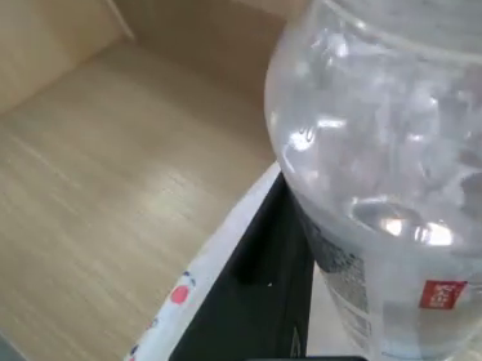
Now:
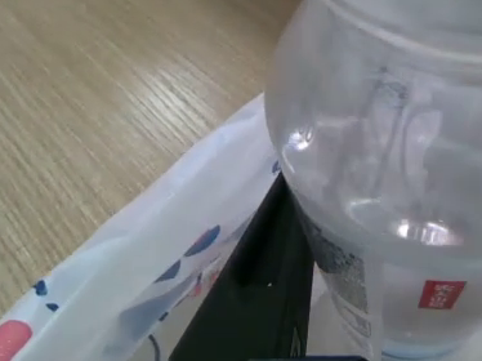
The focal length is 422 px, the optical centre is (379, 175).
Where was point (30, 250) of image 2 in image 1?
[129, 289]
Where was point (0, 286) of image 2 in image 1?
[118, 311]
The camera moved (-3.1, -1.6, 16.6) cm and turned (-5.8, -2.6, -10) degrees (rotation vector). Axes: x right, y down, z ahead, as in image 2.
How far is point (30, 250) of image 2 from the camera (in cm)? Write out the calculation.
Same point in image 1: (129, 289)
Lens distortion: small
Corrected for the turn = (129, 289) rotated by (5.8, 2.6, 10) degrees = (146, 201)
Parallax in x = 146 - 30 = 116 px
Pixels from centre = 146 - 379 = -233 px
Depth = (focal length * move right - pixels from centre * move ahead) / parallax = (422 * (-3.1) - (-233) * 16.6) / 116 = (-1308.2 - (-3867.8)) / 116 = 2559.6 / 116 = 22.1 cm
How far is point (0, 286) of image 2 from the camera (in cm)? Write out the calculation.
Same point in image 1: (118, 311)
Lens distortion: small
Corrected for the turn = (118, 311) rotated by (5.8, 2.6, 10) degrees = (134, 219)
Parallax in x = 134 - 0 = 134 px
Pixels from centre = 134 - 379 = -245 px
Depth = (focal length * move right - pixels from centre * move ahead) / parallax = (422 * (-3.1) - (-245) * 16.6) / 134 = (-1308.2 - (-4067)) / 134 = 2758.8 / 134 = 20.6 cm
